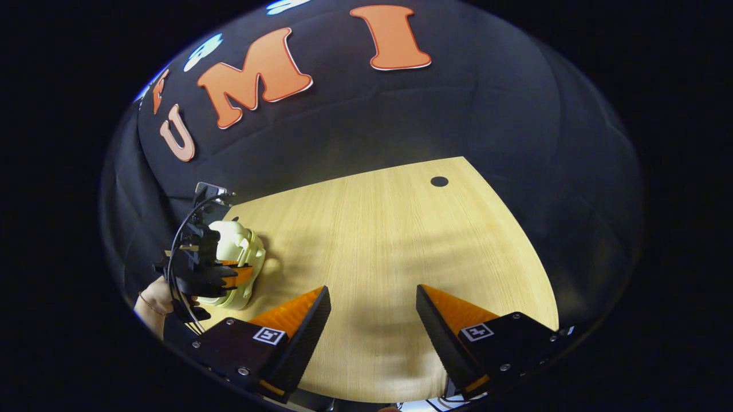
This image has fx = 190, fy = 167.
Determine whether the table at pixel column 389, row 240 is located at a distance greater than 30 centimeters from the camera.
Yep
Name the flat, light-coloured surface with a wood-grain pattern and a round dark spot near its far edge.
A table
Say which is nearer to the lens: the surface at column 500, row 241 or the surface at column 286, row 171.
From the camera's viewpoint, the closer of the surface at column 500, row 241 and the surface at column 286, row 171 is the surface at column 500, row 241.
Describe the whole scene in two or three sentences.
A fisheye view looks past two black-and-orange gripper fingers at a light wood-grain table with a dark cloth behind it. Large orange letters, including U, M and I, are on the cloth. At the left, a hand is near another black-and-orange device with a cable, next to a pale yellowish object.
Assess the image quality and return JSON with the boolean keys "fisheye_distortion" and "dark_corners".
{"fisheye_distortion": true, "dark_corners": true}
